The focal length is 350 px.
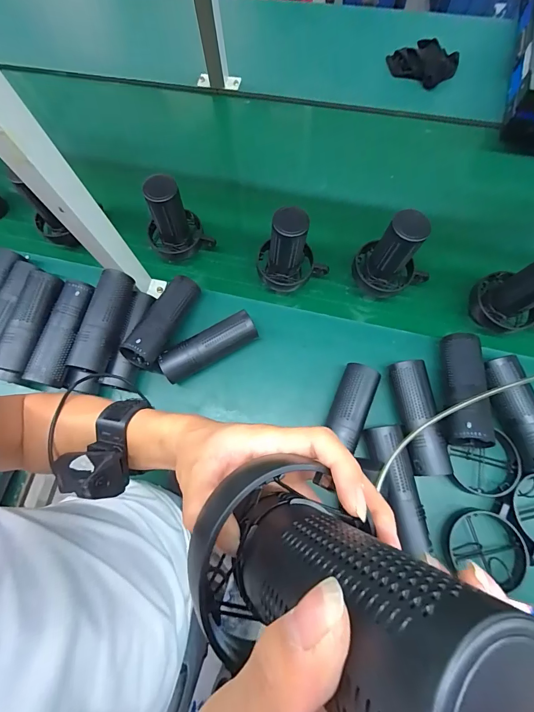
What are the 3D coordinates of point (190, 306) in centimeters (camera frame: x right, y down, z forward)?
(-13.5, -8.9, 59.2)

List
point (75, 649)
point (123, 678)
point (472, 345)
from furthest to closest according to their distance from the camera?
point (472, 345)
point (123, 678)
point (75, 649)

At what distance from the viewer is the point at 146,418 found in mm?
289

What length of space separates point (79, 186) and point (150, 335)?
0.219 meters

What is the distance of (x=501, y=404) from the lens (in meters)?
0.533

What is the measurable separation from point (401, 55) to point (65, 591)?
1090mm

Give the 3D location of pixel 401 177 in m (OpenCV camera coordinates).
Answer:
(0.330, -0.446, 0.846)

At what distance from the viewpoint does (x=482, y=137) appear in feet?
2.456

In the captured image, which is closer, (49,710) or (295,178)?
(49,710)

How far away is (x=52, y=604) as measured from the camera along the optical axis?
0.255 meters

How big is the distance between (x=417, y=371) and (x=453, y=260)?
0.874ft

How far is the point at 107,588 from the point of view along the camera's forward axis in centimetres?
30.6

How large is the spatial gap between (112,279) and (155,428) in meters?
0.350

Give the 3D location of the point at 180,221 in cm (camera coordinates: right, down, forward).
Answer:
(-15.0, -23.4, 57.7)

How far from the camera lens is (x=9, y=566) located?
0.782ft

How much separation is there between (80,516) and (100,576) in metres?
0.062

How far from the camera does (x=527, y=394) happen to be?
0.516 metres

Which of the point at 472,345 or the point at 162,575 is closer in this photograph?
the point at 162,575

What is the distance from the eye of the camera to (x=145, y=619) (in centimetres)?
32.6

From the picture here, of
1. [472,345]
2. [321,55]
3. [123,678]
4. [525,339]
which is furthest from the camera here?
[321,55]

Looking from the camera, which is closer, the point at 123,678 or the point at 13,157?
the point at 123,678

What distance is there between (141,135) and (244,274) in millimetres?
596

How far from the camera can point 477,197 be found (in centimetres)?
80.9
